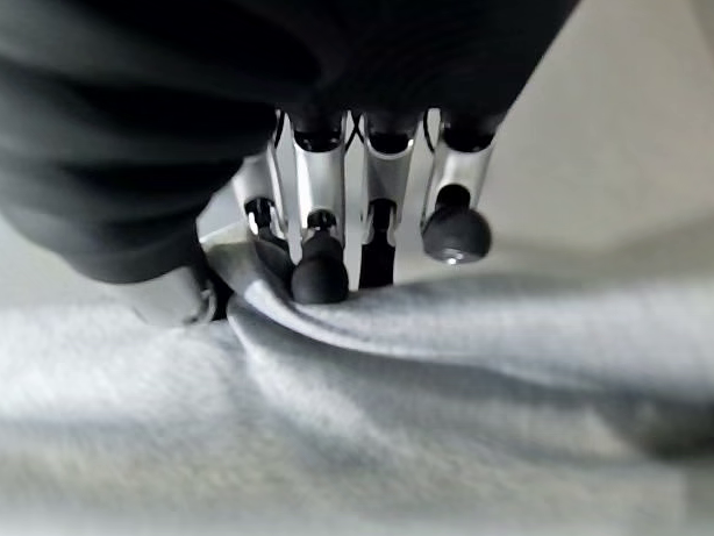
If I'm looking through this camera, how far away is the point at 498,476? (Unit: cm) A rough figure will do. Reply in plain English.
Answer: The range from the camera to the point at 498,476 is 13 cm.
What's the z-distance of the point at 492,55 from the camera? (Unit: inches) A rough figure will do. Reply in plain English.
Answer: In camera coordinates, the point at 492,55 has a depth of 3 in.
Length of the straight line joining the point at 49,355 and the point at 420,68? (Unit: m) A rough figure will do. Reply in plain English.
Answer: Straight-line distance, the point at 49,355 to the point at 420,68: 0.17 m.
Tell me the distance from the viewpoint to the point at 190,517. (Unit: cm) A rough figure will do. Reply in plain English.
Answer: The point at 190,517 lies at roughly 13 cm from the camera.
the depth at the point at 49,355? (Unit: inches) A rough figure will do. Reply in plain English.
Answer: In this image, the depth of the point at 49,355 is roughly 6 in.
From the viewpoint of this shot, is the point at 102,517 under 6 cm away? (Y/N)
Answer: N
